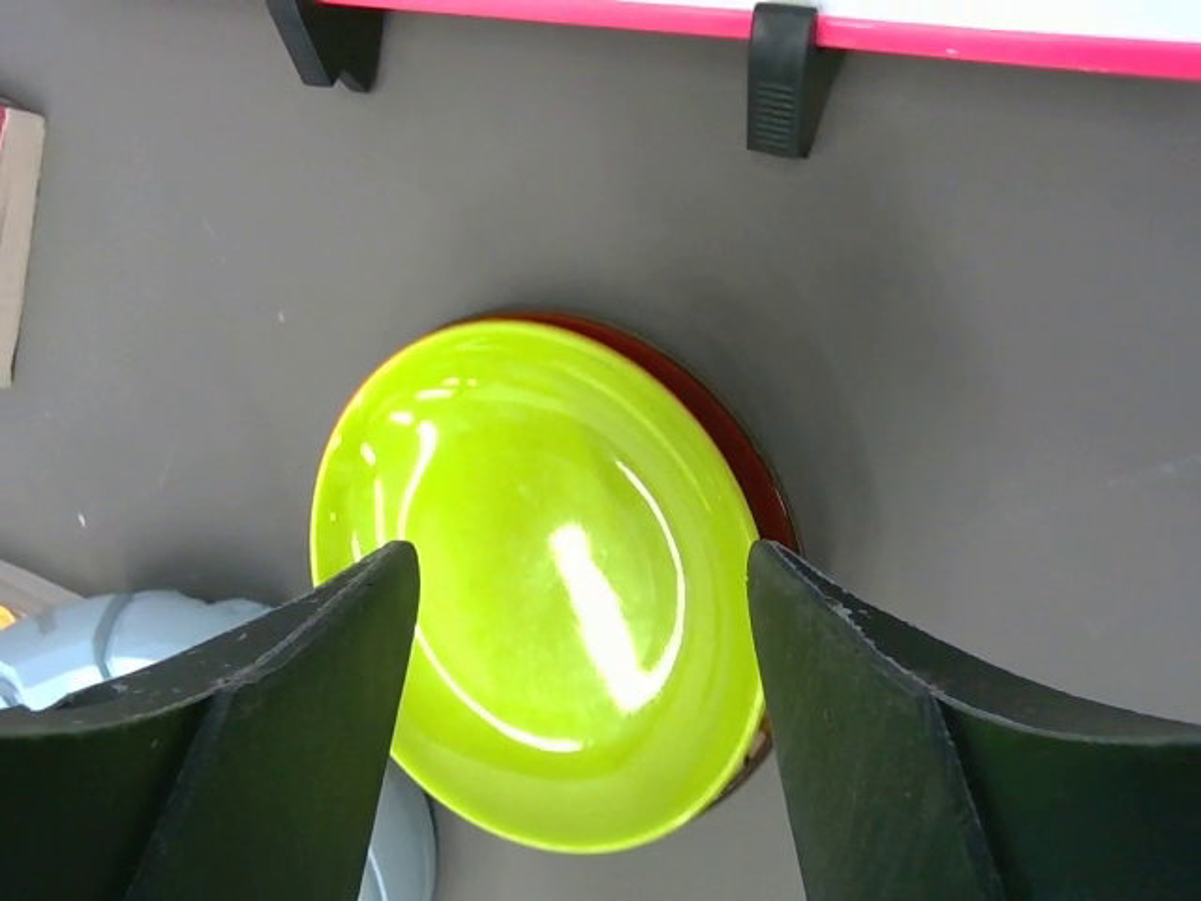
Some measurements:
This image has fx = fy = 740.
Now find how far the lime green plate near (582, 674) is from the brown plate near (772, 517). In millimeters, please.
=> 75 millimetres
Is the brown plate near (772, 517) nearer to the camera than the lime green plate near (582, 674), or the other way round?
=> the brown plate
